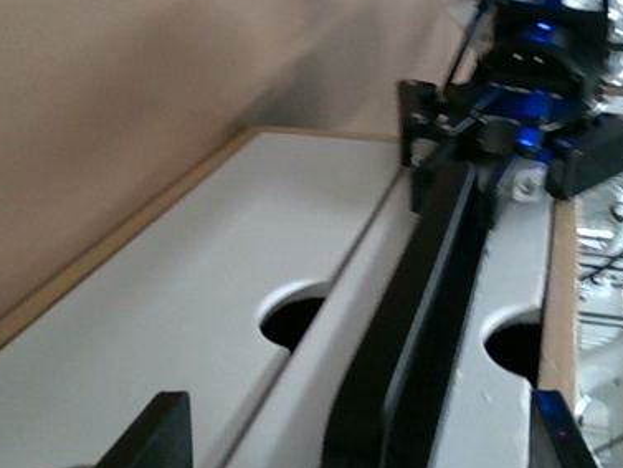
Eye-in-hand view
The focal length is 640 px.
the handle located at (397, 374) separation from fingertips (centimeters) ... 1.6
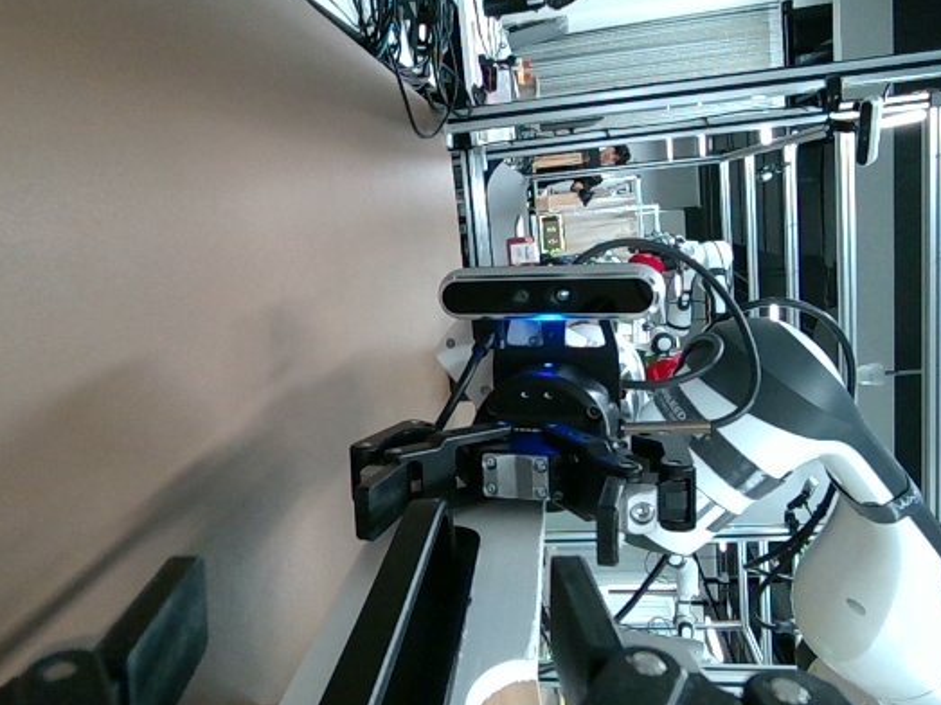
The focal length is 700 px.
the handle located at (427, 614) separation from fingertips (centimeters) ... 4.6
